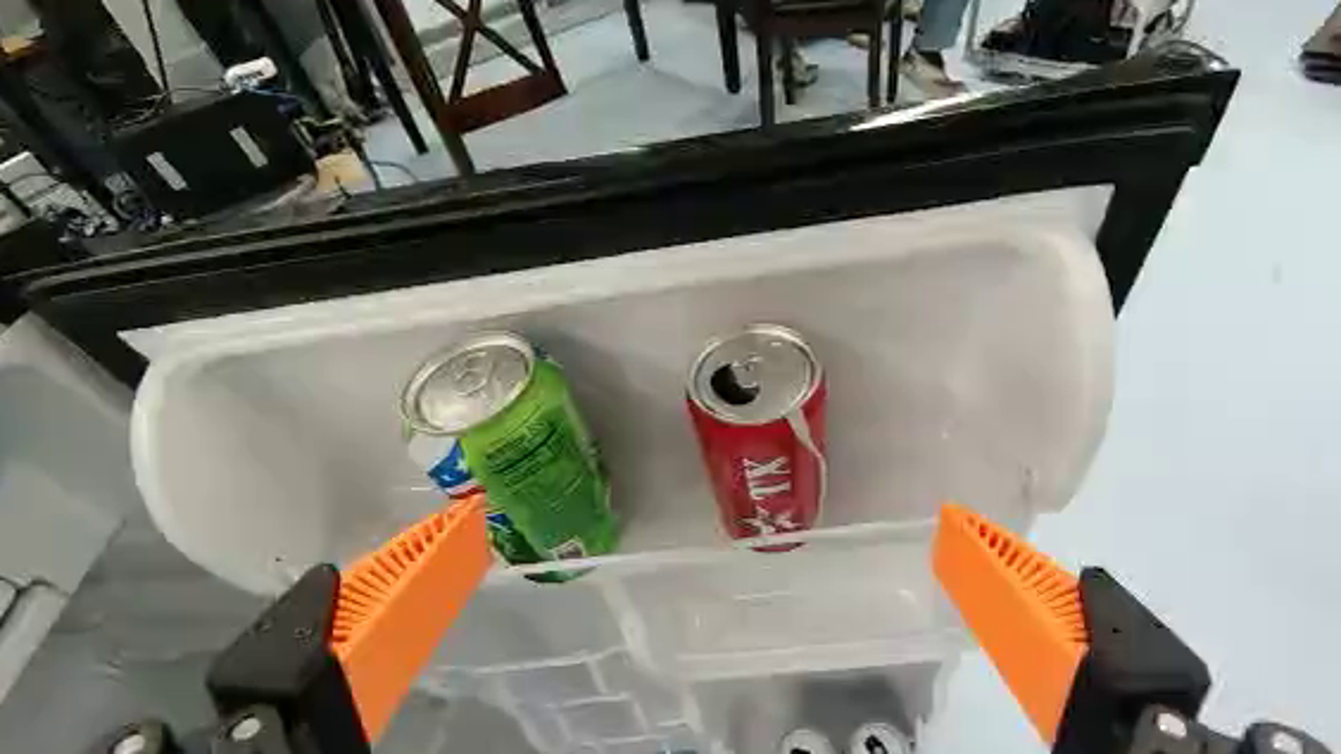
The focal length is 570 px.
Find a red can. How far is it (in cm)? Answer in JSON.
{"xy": [771, 472], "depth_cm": 22.4}
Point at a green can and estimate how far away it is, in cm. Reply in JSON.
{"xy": [540, 472], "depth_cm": 22.1}
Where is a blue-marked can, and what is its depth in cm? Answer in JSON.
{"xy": [445, 467], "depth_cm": 20.7}
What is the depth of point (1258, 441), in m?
0.956
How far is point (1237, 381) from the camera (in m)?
1.043
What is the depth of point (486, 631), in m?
0.359
